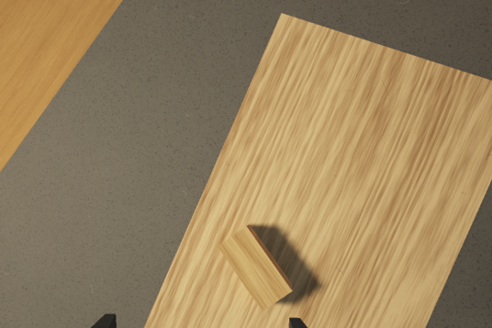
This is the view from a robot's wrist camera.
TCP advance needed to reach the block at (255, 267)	17.4 cm
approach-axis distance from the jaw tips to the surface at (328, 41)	25.8 cm
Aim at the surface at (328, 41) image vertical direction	up
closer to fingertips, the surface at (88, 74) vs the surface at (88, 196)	the surface at (88, 196)
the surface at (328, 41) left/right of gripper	right
